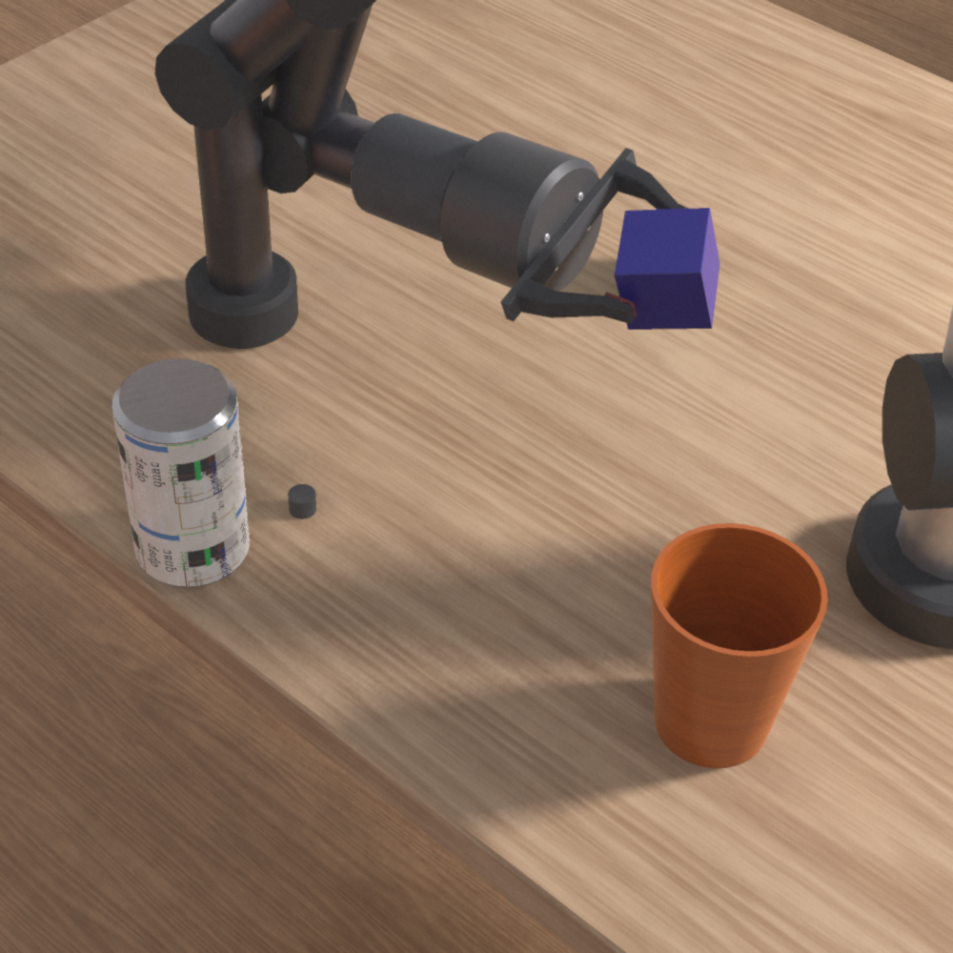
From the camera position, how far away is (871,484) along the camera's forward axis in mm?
1075

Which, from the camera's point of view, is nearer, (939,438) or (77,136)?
(939,438)

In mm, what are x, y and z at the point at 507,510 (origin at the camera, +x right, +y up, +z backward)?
(19, -20, -1050)

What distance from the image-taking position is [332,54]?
984 mm

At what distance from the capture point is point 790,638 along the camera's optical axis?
2.971 ft

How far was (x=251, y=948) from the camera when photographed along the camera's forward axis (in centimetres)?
177.2

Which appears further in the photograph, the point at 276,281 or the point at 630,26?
the point at 630,26

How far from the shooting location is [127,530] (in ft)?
3.376

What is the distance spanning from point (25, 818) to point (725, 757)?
1158 mm

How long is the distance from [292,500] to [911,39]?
2319 millimetres

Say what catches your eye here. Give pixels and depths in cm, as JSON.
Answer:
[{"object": "cap", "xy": [302, 501], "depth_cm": 103.1}, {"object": "cup", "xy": [732, 611], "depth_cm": 92.9}]

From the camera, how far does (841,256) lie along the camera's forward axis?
4.050 ft

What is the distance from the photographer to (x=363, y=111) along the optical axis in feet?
4.405

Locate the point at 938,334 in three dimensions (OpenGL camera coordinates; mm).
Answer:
(310, 95, -1178)

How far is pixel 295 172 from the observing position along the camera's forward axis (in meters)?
1.077

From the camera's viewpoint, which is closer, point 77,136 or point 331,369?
point 331,369

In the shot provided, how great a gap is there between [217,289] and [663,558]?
397mm

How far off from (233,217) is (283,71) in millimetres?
106
